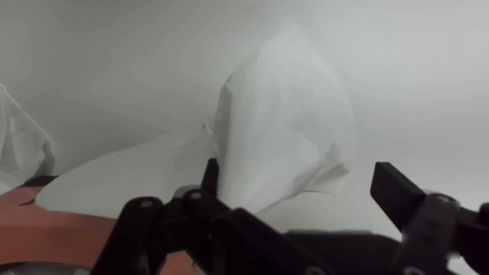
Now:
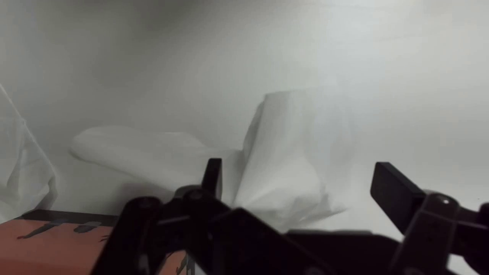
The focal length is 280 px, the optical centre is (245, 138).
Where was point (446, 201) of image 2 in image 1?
on the gripper
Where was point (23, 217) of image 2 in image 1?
[26, 184]
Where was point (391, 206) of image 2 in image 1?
on the gripper
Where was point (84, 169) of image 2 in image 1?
[76, 131]
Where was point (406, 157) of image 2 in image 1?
[419, 79]
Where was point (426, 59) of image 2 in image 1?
out of view
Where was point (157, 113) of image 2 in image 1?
[140, 61]
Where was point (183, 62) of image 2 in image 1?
out of view
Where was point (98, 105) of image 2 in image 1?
[75, 60]
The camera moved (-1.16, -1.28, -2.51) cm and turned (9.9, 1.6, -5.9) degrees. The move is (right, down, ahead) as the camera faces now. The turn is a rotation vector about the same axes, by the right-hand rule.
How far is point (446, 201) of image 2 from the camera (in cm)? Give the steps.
In image 1: it moves with the camera, so can't triangulate
Estimated depth ≈ 11.4 cm
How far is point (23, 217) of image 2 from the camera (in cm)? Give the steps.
In image 1: (26, 184)
Lens distortion: small
With the camera's turn undone = (26, 184) rotated by (-9.9, -1.6, 5.9) degrees = (-2, 212)
Disparity in x = -2 - 23 = -25 px
Pixels from centre = -2 - 245 = -247 px
Depth = (focal length × move right - pixels from centre × move ahead) / disparity = (280 × (-1.16) - (-247) × (-2.51)) / (-25) = (-324.8 - 619.97) / (-25) = -944.77 / (-25) = 37.8 cm
